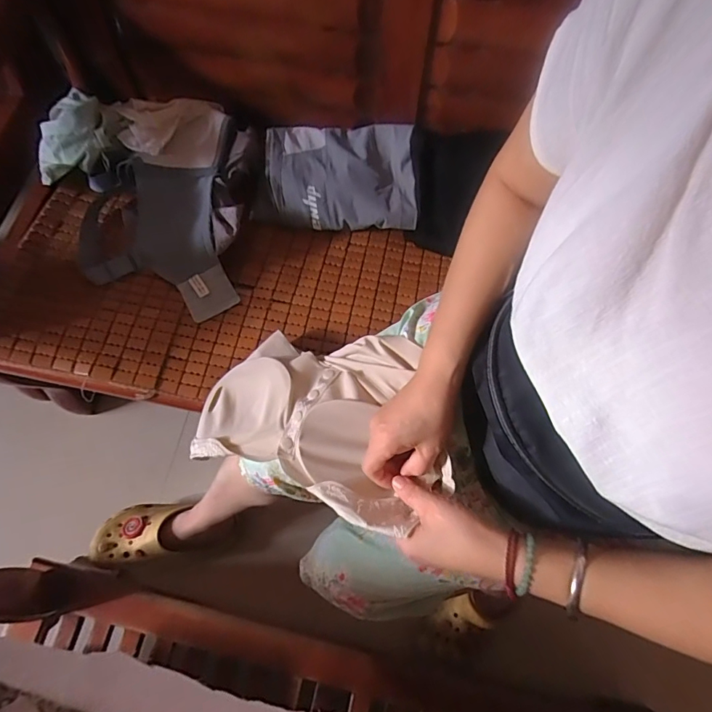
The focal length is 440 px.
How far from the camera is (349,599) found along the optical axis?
0.530m

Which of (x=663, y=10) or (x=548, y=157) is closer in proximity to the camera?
(x=663, y=10)

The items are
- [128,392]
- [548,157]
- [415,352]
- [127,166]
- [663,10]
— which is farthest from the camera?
[127,166]

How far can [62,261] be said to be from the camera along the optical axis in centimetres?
64.3

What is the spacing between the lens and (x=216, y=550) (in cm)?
81.2

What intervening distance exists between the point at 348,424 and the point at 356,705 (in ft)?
1.495

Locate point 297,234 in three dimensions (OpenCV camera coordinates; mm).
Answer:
(-92, -190, 695)

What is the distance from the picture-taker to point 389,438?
1.321 ft

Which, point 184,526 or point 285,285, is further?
point 184,526

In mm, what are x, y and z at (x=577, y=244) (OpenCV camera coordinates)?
(139, -70, 278)

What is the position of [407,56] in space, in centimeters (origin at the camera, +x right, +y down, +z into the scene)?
(7.3, -42.1, 62.4)

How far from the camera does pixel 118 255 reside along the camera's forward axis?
0.635 metres

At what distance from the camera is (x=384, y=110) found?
69.9 cm

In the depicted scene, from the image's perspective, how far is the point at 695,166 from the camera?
21.2cm

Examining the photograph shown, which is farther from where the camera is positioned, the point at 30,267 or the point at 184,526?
the point at 184,526

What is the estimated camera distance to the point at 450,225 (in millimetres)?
686

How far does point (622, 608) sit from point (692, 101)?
32.9cm

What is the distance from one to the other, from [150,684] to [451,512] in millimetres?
286

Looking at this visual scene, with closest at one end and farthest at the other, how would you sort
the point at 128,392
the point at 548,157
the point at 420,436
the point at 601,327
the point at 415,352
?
the point at 601,327
the point at 548,157
the point at 420,436
the point at 415,352
the point at 128,392

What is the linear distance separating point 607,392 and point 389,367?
216mm

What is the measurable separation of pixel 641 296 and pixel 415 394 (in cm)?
19.7

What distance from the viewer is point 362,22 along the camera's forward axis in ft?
1.955

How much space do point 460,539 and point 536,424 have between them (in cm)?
11.7
